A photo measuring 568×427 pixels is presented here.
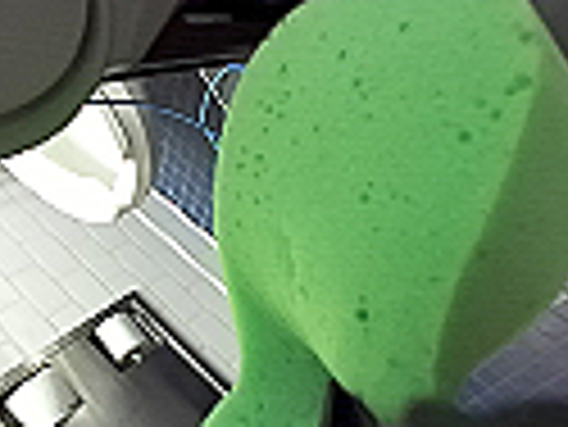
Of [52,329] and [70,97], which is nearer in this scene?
[70,97]

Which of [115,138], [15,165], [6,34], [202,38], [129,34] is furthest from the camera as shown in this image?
[15,165]

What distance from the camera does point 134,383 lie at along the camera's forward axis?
978mm

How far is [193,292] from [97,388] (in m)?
0.334

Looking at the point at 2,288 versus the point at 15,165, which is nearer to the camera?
the point at 15,165

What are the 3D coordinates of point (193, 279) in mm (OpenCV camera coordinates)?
(-271, 198, 1199)

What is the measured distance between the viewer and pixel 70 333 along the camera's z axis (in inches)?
39.87

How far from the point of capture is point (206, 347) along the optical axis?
1069mm

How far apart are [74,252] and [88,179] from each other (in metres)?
0.463

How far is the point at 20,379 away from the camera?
0.926 metres

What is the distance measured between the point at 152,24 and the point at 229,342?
994mm

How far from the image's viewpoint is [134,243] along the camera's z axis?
49.00 inches

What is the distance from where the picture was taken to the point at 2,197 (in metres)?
1.233

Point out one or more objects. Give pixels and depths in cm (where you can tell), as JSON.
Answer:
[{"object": "bright green sponge", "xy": [406, 206]}, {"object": "steel wall panel", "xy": [74, 370], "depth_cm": 96.9}]

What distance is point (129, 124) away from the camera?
2.180 feet

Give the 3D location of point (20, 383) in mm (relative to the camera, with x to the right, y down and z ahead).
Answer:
(-605, 392, 925)

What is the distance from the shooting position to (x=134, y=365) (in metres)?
1.006

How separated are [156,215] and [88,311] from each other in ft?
1.206
